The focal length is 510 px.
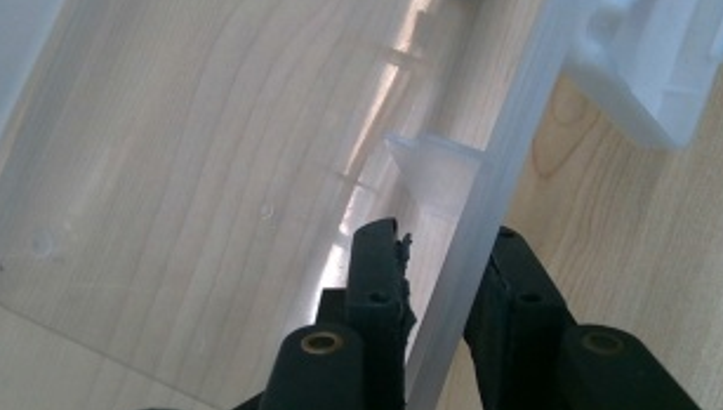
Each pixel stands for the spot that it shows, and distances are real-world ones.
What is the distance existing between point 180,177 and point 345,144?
6.5cm

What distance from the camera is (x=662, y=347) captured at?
0.164 metres

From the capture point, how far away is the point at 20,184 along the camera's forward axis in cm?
21.0

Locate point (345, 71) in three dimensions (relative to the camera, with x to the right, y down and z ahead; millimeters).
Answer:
(-6, -49, 194)

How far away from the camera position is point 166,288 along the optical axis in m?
0.195

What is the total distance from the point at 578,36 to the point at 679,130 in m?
0.044

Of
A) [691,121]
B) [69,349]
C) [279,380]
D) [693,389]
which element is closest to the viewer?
[279,380]

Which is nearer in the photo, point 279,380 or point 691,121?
point 279,380

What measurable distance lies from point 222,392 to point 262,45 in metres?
0.131

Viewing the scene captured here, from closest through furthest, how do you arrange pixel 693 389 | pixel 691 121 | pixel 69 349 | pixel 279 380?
1. pixel 279 380
2. pixel 691 121
3. pixel 693 389
4. pixel 69 349

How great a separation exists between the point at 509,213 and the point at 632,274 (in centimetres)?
4.6

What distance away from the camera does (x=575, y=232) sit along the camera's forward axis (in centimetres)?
17.4

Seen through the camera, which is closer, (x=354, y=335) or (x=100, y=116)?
(x=354, y=335)

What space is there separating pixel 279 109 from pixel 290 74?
14 mm

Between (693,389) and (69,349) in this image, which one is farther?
(69,349)

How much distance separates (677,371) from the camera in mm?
162

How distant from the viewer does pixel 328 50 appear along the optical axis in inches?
7.70

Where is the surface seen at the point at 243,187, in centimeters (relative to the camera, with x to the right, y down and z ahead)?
(-4.4, -0.6, 19.4)

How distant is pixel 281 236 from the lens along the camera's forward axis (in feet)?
0.622

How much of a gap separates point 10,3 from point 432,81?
0.176 m

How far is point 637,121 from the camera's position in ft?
0.371

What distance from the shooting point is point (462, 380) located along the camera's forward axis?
6.82 inches

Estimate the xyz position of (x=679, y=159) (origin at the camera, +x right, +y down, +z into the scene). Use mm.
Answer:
(109, -16, 171)
